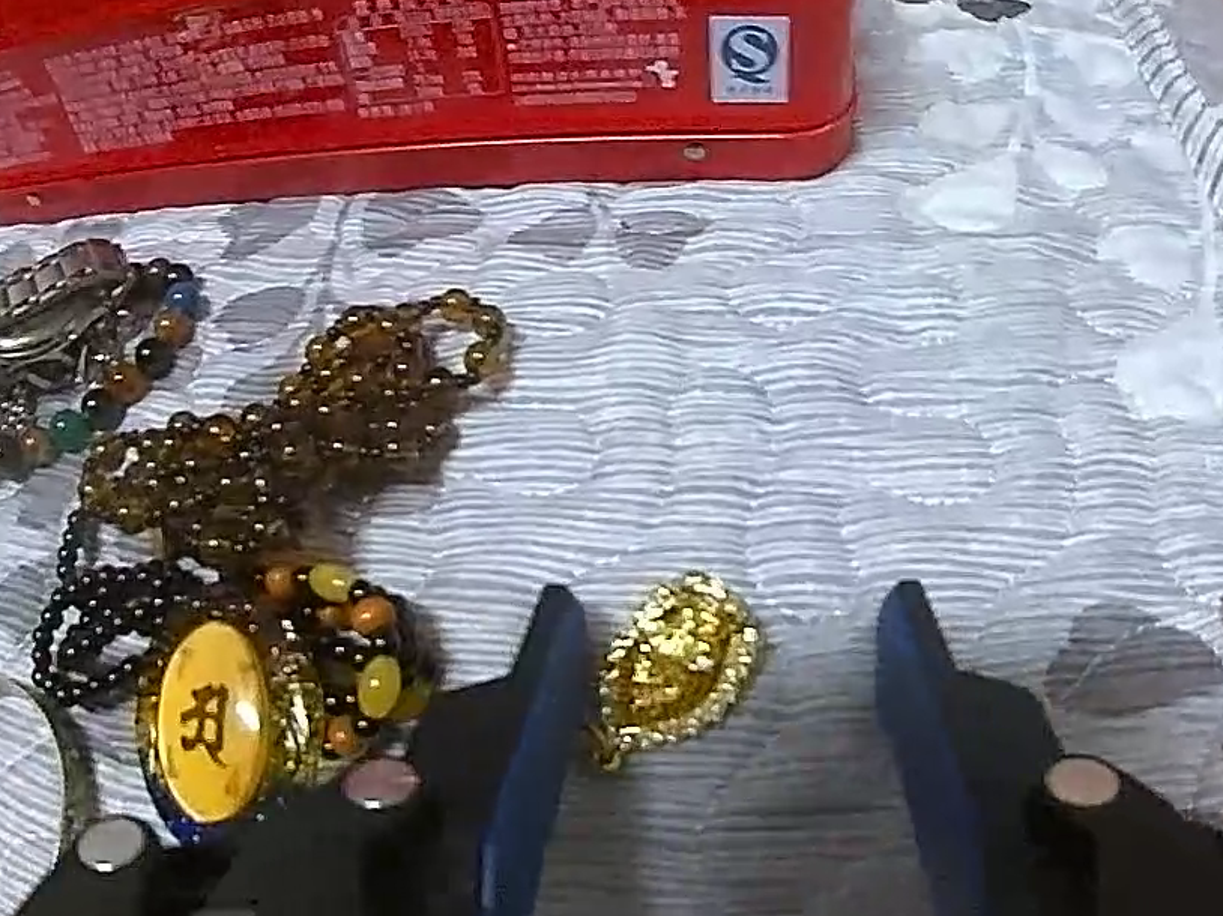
Input: If you cut the photo vertically between the yellow oval pendant at column 206, row 735 and the gold pendant at column 682, row 661, would the gold pendant at column 682, row 661 be on the right-hand piece?
Output: Yes
Input: Of the yellow oval pendant at column 206, row 735 or the gold pendant at column 682, row 661, which would a left-moving sweep hit last?
Output: The yellow oval pendant
